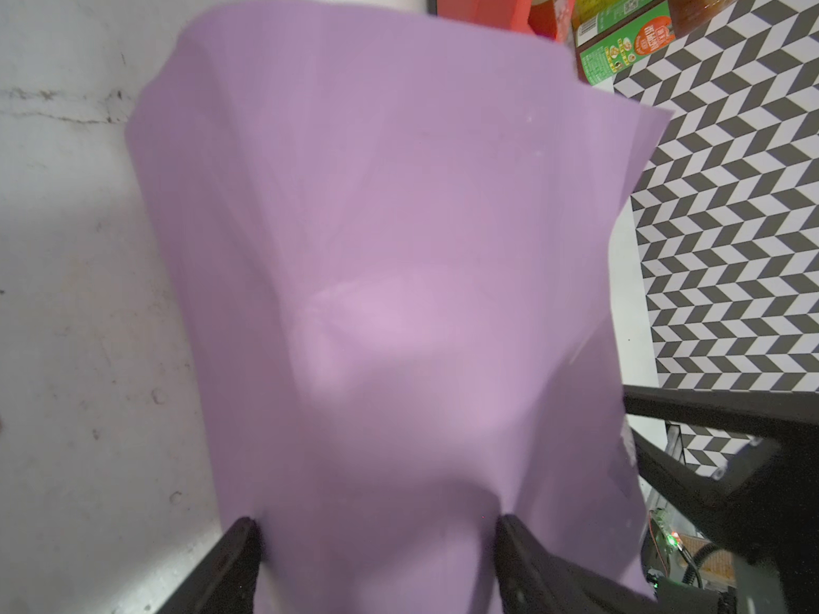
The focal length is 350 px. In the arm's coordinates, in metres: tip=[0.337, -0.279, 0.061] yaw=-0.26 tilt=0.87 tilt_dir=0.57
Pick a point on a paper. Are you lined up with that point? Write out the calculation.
Paper: at (399, 234)
Going straight down, the gripper lands at: (276, 481)
Gap right in the picture ≈ -0.017 m, after correcting for the viewing angle (in raw pixels, the point is right of the landing spot)
Gap up in the picture ≈ 0.061 m
Picture right, in the arm's axes = (cos(yaw), sin(yaw)) = (cos(-0.26), sin(-0.26)) = (0.966, -0.257)
Picture up, in the arm's axes = (-sin(yaw), cos(yaw)) = (0.257, 0.966)
Move = gap right * picture right + gap up * picture up = -0.017 * (0.966, -0.257) + 0.061 * (0.257, 0.966) = (-0.001, 0.063) m
Target = tip + move = (0.337, -0.279) + (-0.001, 0.063) = (0.336, -0.216) m
Length of the move = sqrt((-0.001)^2 + 0.063^2) = 0.063 m
Lined up (within 0.02 m)? 0.063 >= 0.02, so no
